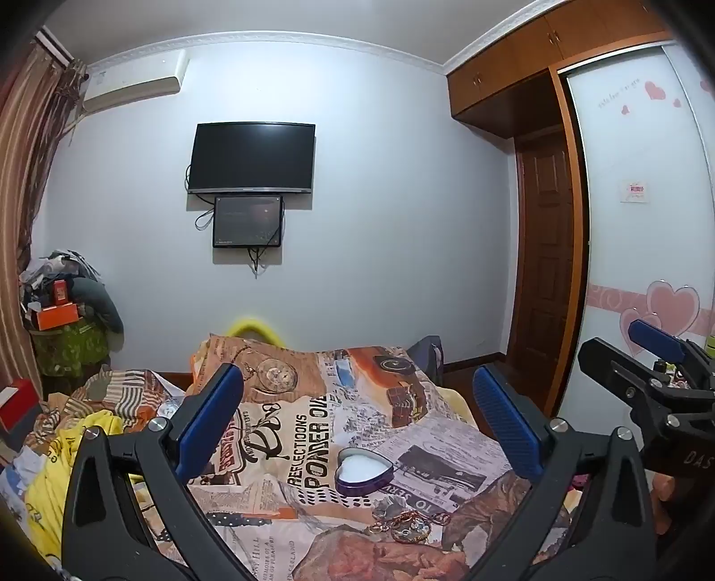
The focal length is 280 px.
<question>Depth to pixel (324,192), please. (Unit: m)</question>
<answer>1.58 m</answer>
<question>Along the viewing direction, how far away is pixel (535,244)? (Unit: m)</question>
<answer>1.87 m</answer>
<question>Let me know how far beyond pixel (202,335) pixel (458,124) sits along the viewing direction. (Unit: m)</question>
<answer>0.36 m</answer>
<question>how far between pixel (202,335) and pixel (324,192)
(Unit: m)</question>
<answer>1.14 m</answer>
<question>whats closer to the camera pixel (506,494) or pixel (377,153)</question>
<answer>pixel (506,494)</answer>
